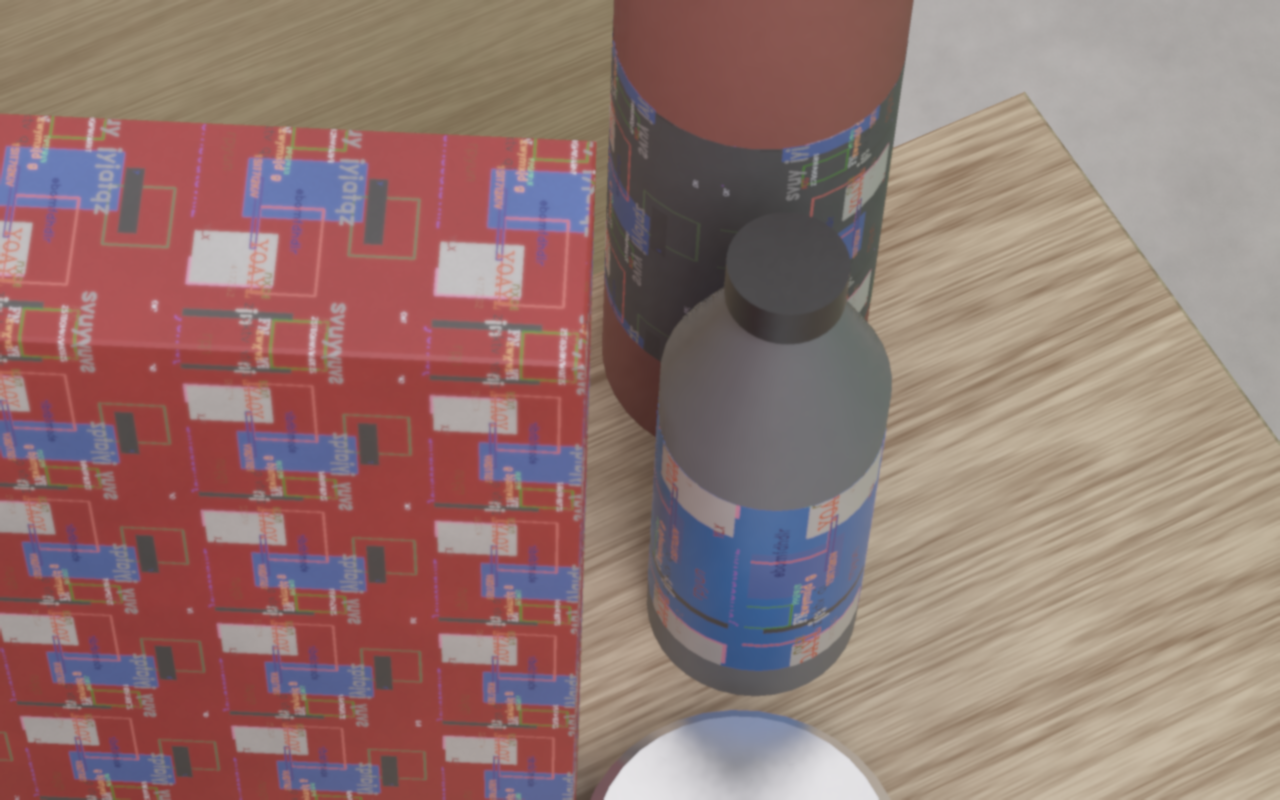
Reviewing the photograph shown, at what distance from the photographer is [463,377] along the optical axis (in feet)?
2.46

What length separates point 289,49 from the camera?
1.38m

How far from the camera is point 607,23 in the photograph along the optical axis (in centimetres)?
146.5

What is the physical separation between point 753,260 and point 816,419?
0.152 ft

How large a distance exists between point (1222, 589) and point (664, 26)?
0.827ft

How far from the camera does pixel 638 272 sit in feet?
3.30

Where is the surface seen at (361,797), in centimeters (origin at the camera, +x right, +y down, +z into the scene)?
(-6.8, 9.8, 91.4)

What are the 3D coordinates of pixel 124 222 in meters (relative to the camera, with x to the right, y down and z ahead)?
(-0.106, -0.036, 0.761)

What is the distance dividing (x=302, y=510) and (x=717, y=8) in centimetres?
18.0

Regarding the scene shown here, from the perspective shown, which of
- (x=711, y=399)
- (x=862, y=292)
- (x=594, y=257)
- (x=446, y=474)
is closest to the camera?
(x=446, y=474)

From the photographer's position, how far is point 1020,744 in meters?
1.01

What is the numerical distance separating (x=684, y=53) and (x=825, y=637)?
0.18 metres

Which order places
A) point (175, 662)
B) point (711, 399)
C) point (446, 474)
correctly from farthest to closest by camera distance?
1. point (711, 399)
2. point (175, 662)
3. point (446, 474)

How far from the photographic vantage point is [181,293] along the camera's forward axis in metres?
0.75

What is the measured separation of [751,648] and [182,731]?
0.583 feet

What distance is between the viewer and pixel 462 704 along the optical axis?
87.1cm

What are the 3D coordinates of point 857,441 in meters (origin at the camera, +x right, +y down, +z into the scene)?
(0.054, 0.010, 0.926)

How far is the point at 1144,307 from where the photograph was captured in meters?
1.09

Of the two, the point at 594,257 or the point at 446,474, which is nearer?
the point at 446,474

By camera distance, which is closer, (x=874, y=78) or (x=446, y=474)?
(x=446, y=474)

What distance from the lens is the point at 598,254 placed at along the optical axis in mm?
1600

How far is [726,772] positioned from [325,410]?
243 mm
